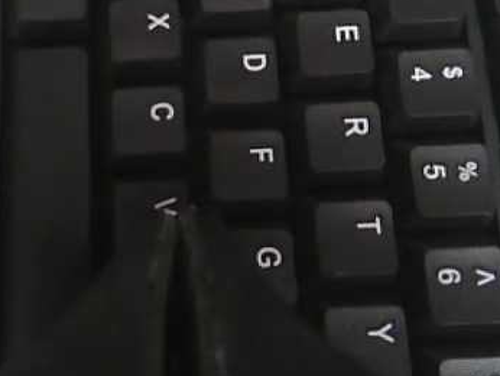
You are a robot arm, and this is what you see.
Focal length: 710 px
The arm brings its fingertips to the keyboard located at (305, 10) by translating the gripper 28 mm to the right, 39 mm up and 44 mm forward.
